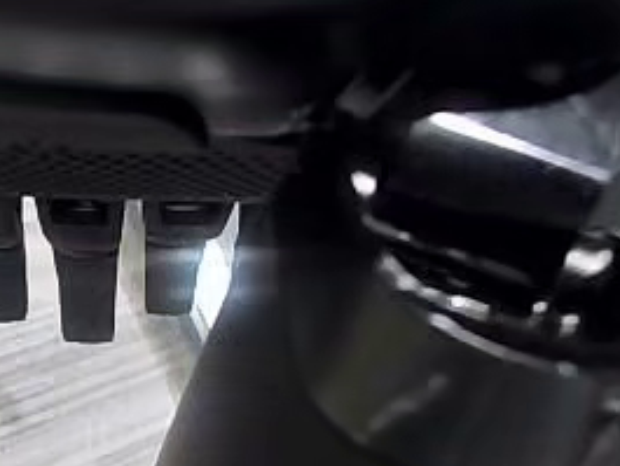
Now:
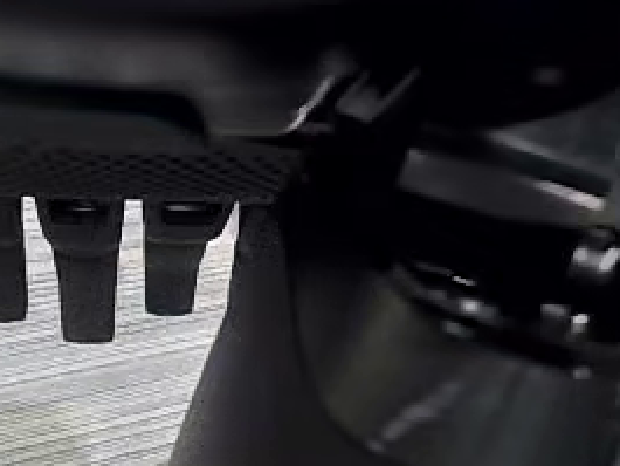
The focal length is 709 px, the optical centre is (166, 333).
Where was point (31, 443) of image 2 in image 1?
out of view
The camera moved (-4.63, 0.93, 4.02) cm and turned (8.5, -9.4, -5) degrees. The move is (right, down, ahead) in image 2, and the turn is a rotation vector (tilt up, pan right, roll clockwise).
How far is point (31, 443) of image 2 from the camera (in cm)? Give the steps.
Same point in image 1: out of view, so can't triangulate
Depth by eye ~ 60.4 cm
